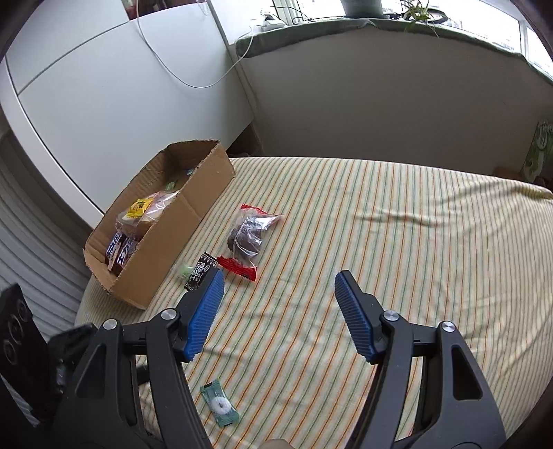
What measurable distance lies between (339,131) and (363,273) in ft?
2.01

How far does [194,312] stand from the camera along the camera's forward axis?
2.98 inches

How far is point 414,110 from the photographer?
48.1 centimetres

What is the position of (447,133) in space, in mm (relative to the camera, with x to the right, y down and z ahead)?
(540, -269, 473)

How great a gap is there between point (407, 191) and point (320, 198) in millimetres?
108

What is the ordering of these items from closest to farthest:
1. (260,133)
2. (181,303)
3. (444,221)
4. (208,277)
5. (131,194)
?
1. (181,303)
2. (208,277)
3. (444,221)
4. (131,194)
5. (260,133)

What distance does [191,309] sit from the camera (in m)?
0.08

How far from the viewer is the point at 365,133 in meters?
0.62

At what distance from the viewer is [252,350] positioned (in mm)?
163

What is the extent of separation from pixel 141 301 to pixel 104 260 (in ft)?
0.51

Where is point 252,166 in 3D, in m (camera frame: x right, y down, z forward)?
(-0.040, -0.080, 0.326)

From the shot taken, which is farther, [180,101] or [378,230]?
[180,101]

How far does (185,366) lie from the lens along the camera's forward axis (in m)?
0.16

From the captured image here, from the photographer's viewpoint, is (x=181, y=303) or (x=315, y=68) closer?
(x=181, y=303)

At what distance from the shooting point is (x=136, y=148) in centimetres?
38.3

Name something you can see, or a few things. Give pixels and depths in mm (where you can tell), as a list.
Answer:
- striped bed (397,242): 188 mm
- dark cake (249,232): 219 mm
- black patterned packet (200,275)
- cardboard box (172,249): 244 mm
- green flat packet (221,408)
- red wrapper (238,268): 212 mm

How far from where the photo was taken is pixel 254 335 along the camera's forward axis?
6.80 inches

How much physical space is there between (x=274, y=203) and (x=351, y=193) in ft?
0.31
